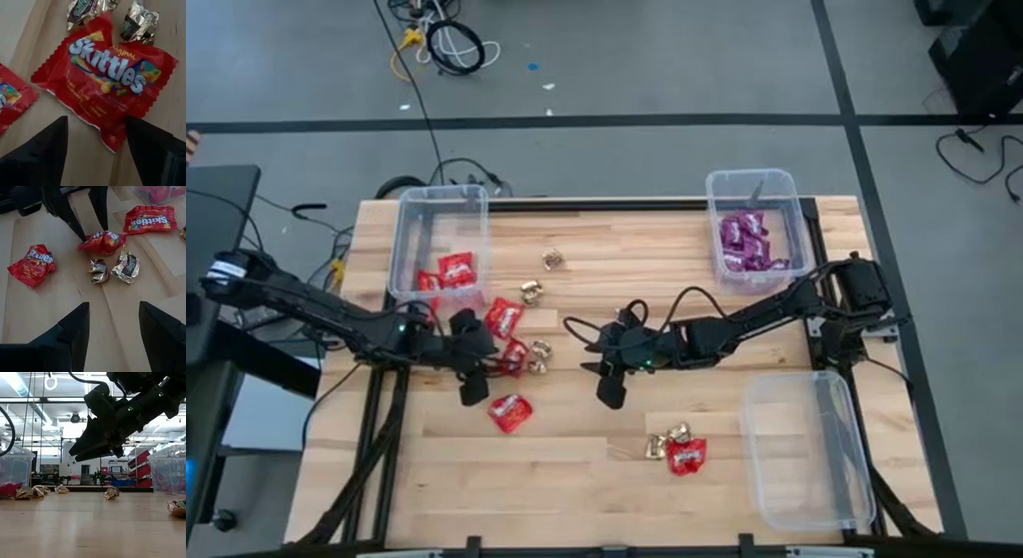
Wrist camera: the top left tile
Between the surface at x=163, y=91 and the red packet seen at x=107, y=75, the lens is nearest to the red packet seen at x=107, y=75.
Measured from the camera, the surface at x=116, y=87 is 9.6 cm away.
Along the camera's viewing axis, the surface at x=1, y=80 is 11.4 cm out.
